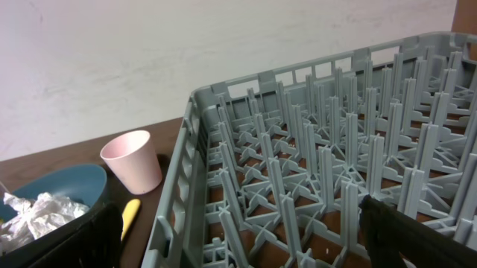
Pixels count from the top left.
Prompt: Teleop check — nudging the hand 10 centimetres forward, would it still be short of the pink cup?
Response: Yes

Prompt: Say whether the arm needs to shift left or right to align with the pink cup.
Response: Left

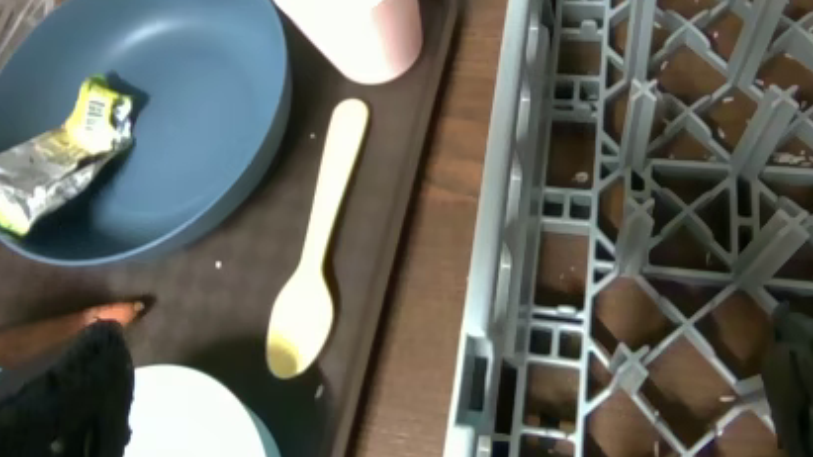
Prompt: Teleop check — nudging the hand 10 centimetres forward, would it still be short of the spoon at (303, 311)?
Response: Yes

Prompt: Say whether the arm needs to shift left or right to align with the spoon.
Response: Left

